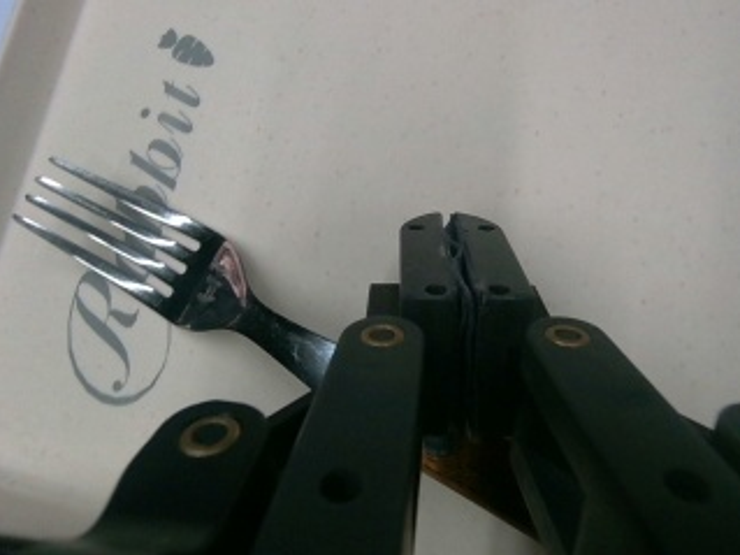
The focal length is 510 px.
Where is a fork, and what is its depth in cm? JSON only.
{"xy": [205, 300], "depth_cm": 12.1}
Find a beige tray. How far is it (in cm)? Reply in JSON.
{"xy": [671, 135], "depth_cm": 10.8}
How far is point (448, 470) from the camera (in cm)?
8.9
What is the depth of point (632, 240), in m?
0.106
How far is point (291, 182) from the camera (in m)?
0.124
